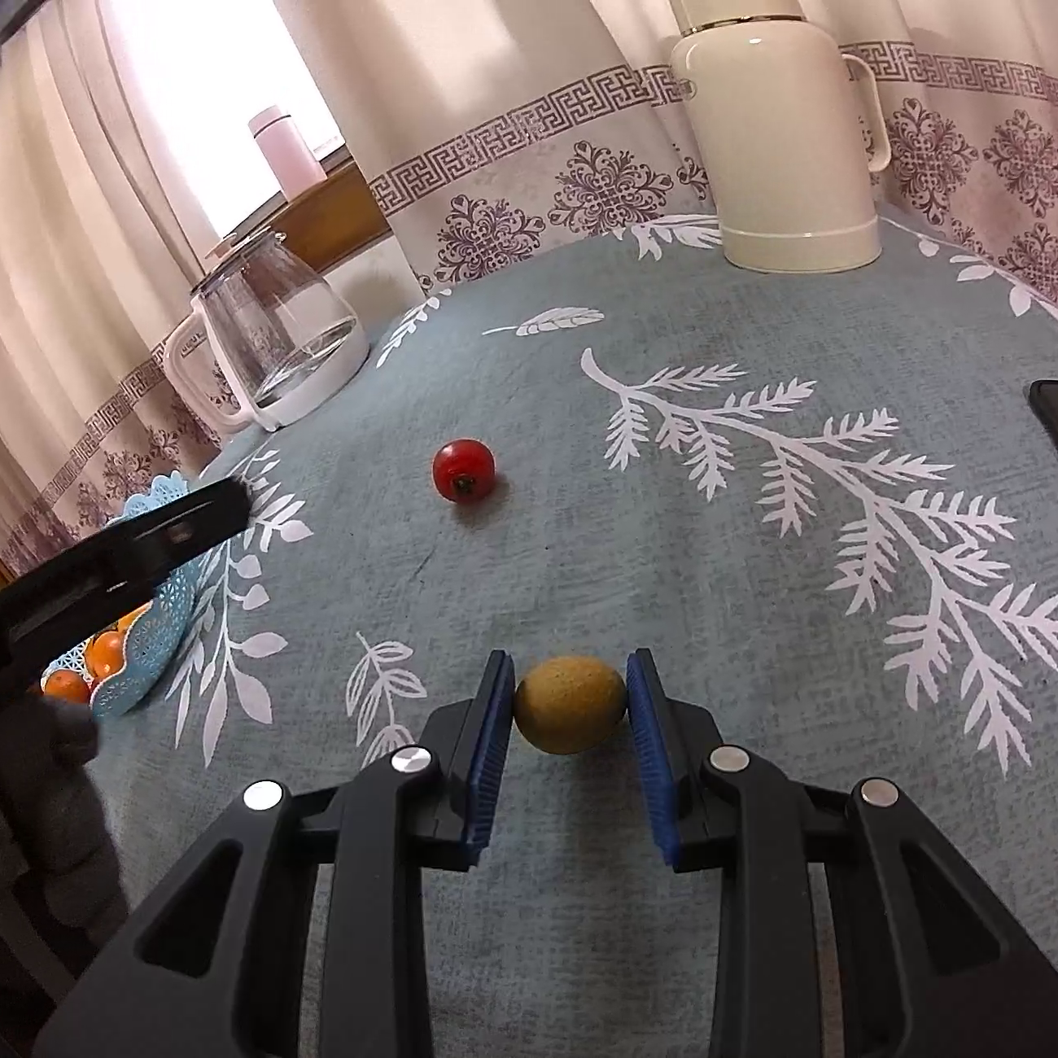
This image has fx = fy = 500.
Taking the red tomato located at x=463, y=465 as reference, the cream appliance located at x=287, y=343 appears on the left side in the photo.
Taking the red tomato located at x=463, y=465 as reference, the light blue lattice basket located at x=151, y=640 appears on the left side in the photo.
Along the image's vertical axis, the light blue lattice basket located at x=151, y=640 is displaced from the cream appliance located at x=287, y=343 in this direction: down.
toward the light blue lattice basket located at x=151, y=640, the camera-relative depth direction for the cream appliance located at x=287, y=343: closer
The vertical direction in the picture that takes the red tomato located at x=463, y=465 to the light blue lattice basket located at x=151, y=640 is down.
In distance from the camera, the red tomato located at x=463, y=465 compared with the cream appliance located at x=287, y=343 is closer.
